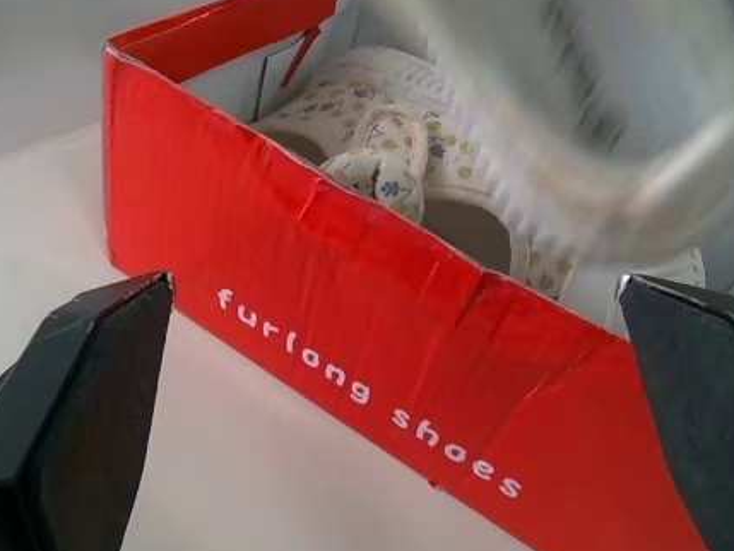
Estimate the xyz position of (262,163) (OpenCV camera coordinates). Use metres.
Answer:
(-0.025, -0.027, 0.161)

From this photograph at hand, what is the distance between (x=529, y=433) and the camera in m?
0.164

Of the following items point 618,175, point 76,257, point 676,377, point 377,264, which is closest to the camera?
point 676,377

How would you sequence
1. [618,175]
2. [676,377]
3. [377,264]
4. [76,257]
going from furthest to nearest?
[76,257] > [377,264] > [618,175] > [676,377]

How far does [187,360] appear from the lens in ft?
0.674

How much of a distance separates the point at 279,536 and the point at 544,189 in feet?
0.360

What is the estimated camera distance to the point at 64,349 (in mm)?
72

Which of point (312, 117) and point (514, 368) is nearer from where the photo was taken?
point (514, 368)

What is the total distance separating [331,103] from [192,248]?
0.082 metres

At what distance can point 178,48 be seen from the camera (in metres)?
0.192

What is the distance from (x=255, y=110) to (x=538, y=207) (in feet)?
0.466

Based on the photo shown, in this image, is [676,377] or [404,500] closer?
[676,377]

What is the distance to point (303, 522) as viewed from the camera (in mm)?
177

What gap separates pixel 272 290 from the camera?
184 millimetres

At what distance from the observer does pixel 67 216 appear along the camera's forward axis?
0.778 ft

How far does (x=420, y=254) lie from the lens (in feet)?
0.492

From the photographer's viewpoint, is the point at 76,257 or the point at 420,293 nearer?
the point at 420,293

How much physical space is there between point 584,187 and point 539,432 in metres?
0.065

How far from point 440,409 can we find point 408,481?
0.103 ft

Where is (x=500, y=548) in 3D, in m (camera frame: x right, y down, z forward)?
(0.036, 0.074, 0.186)

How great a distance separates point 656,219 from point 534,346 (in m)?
0.039

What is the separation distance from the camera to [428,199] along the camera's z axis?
0.212 m

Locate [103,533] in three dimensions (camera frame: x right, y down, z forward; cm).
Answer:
(-2.9, 2.8, 7.4)
